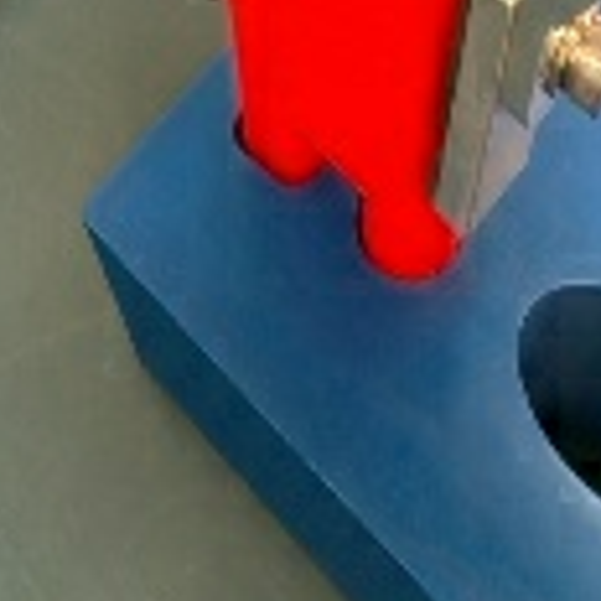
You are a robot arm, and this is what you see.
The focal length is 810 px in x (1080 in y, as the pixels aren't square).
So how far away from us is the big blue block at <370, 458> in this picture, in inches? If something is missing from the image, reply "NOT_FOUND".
About 5.8 inches
